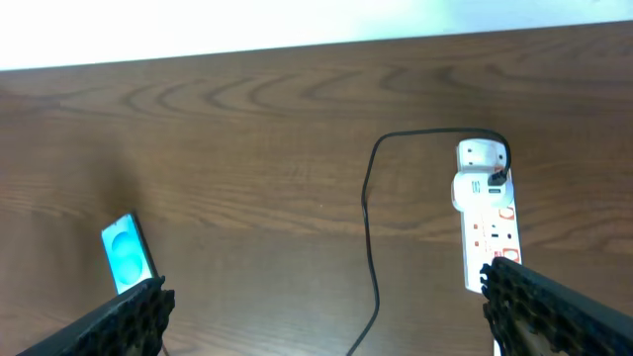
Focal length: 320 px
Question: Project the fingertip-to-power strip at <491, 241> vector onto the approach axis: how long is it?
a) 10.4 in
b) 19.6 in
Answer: a) 10.4 in

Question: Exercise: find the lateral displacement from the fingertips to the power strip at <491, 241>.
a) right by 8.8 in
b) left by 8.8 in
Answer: a) right by 8.8 in

